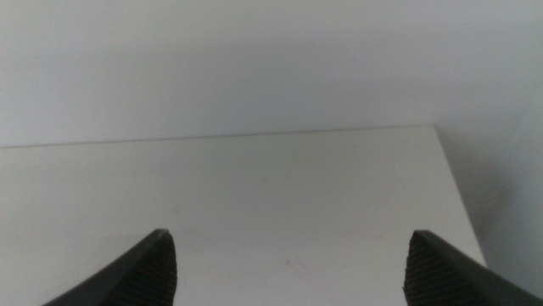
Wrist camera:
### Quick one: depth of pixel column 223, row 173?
576 mm

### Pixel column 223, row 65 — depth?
531 mm

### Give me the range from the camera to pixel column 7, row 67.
540 mm

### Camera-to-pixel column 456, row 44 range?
501 mm

